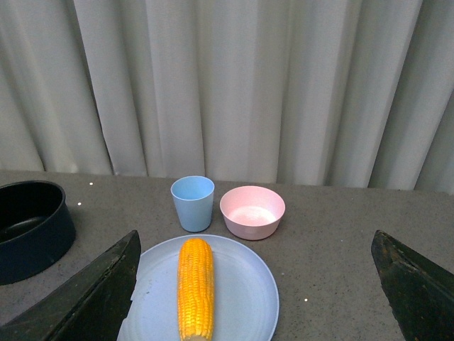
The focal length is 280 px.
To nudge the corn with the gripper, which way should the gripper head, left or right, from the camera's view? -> left
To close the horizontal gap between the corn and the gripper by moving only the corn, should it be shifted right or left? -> right
